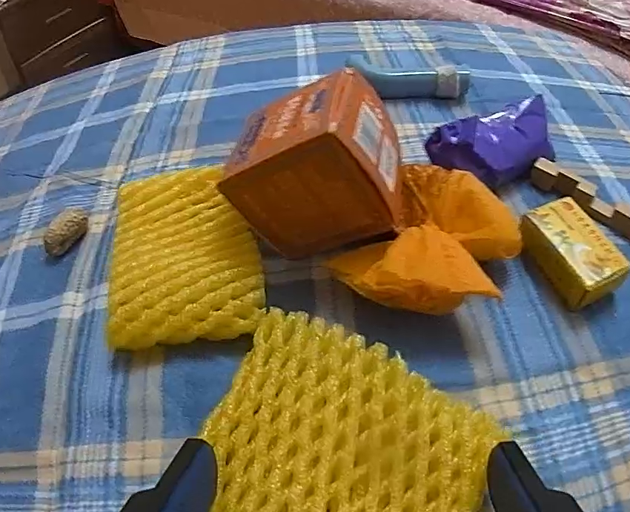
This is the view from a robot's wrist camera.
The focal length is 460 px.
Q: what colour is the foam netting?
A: yellow
Q: Depth to the purple wrapper at x=493, y=142, please. Use centimetres. Answer in a sentence.
A: I'd estimate 18.2 cm.
Q: Not the pixel distance, the real one: how far is the small yellow box at x=574, y=253 from the orange box at x=319, y=171, in centimetres? Tell me briefly.
A: About 9.6 cm.
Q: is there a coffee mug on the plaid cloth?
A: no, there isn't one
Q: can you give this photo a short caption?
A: packaging and small odds and ends on plaid cloth
Q: How far off is the purple wrapper at x=493, y=142 from pixel x=334, y=506, in centimetres? Tell me briefly.
A: Roughly 15.5 cm in a straight line.
